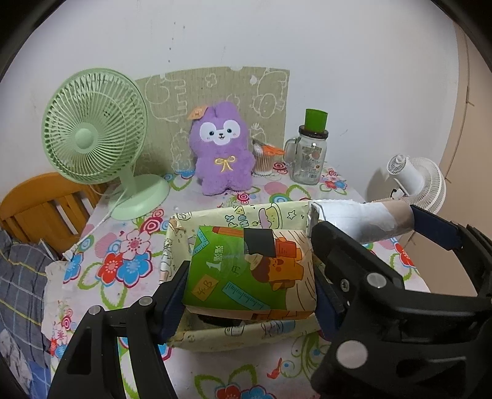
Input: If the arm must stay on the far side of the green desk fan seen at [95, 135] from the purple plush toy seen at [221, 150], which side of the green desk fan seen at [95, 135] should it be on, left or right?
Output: left
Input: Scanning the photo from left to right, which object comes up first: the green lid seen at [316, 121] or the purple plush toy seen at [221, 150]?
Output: the purple plush toy
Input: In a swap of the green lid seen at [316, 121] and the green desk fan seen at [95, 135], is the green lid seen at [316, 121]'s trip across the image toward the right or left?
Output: left
